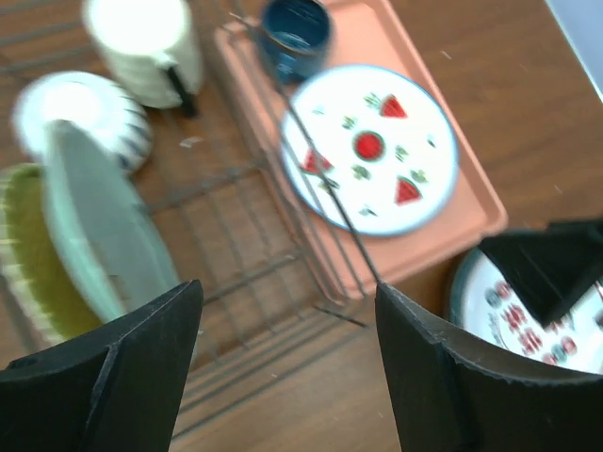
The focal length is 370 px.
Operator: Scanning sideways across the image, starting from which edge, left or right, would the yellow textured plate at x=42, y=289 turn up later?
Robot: right
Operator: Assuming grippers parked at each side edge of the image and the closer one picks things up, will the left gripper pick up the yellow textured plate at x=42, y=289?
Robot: yes
